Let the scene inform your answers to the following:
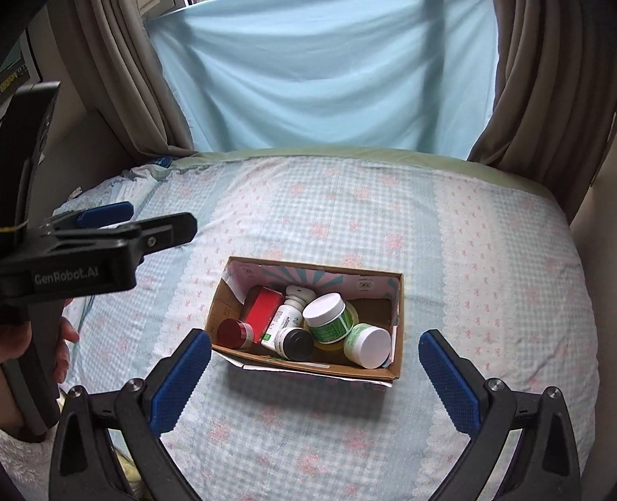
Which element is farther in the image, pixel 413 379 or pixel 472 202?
pixel 472 202

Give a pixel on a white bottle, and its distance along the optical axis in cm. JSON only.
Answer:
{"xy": [287, 310], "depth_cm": 42.3}

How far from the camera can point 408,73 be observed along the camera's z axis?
0.620 m

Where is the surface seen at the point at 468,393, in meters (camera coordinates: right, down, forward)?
(0.058, 0.051, 0.064)

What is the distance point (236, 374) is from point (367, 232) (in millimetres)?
404

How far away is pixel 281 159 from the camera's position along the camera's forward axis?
0.731 m

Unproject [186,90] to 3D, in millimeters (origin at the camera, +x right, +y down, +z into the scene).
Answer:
(-558, -740, 848)

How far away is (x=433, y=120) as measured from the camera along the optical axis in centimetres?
73.7

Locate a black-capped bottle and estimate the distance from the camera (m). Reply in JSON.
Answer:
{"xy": [295, 343], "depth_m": 0.360}

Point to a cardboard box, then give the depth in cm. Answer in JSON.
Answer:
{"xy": [397, 349], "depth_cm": 31.0}

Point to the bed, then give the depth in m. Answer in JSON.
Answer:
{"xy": [493, 268], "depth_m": 0.425}

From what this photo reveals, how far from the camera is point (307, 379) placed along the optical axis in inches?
15.23

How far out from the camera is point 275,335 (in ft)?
1.305

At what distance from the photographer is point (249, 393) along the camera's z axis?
1.265ft

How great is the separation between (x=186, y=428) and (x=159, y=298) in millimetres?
327

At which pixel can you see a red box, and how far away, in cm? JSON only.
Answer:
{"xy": [263, 308], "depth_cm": 43.5}

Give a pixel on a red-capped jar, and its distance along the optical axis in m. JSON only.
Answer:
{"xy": [232, 333], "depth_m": 0.377}

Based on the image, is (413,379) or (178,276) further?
(178,276)

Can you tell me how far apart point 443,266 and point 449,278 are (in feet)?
0.093

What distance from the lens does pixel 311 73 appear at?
71.9cm

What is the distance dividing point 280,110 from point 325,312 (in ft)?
2.812

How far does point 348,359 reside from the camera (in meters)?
0.390

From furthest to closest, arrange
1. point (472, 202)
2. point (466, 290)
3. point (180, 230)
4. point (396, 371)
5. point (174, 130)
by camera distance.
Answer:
1. point (174, 130)
2. point (472, 202)
3. point (466, 290)
4. point (396, 371)
5. point (180, 230)
